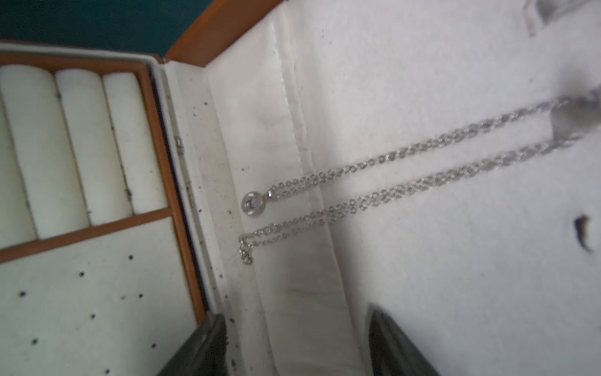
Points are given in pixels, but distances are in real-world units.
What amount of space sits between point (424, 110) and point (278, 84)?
0.06m

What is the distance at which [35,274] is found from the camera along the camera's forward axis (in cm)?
8.2

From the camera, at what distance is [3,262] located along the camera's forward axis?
7.7 centimetres

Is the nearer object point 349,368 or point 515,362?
point 515,362

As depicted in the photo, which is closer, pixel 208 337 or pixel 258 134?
pixel 208 337

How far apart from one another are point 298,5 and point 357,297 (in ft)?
0.37

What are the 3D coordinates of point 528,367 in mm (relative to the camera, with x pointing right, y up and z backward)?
(68, -50, -77)

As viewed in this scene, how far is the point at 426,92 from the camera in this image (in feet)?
0.27

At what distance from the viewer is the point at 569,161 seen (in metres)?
0.07

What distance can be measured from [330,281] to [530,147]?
7.9 centimetres

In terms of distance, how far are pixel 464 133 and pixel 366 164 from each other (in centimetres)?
3.0

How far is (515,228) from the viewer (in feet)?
0.25

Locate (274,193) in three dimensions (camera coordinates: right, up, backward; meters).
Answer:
(-0.012, -0.002, -0.117)

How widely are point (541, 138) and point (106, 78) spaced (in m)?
0.16

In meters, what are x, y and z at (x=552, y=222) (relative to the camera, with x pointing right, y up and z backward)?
(0.069, -0.009, -0.072)

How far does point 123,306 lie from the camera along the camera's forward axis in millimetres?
98

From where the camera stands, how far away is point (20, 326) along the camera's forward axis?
0.257 ft

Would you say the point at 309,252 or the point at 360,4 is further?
the point at 309,252

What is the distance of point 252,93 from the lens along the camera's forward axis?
116mm

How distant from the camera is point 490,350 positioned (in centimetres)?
8.1

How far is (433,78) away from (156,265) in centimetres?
12.7
